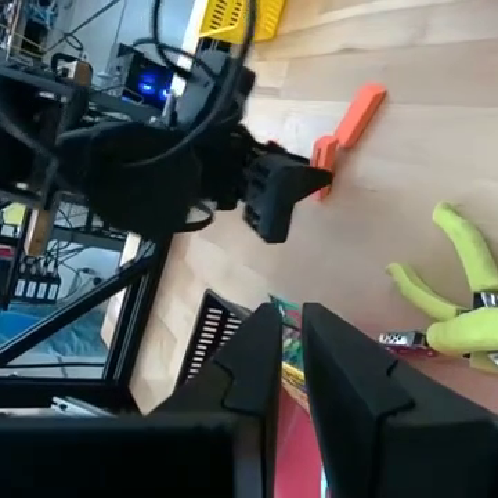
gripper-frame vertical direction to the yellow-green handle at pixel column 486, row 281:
down
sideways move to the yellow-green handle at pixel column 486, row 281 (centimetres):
right by 12.6
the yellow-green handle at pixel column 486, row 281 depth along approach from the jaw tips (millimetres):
142
